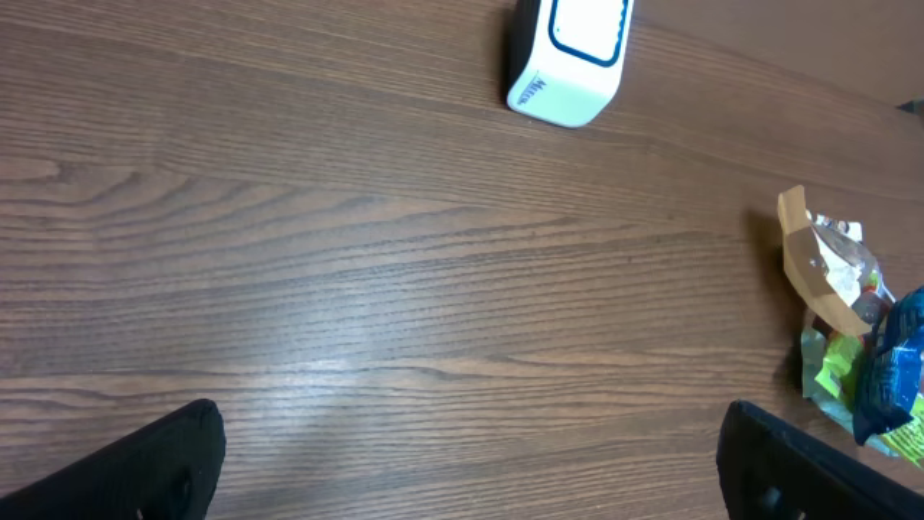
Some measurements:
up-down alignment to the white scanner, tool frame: Up by 3 inches
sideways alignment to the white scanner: Right by 3 inches
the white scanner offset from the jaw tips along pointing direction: 14 inches
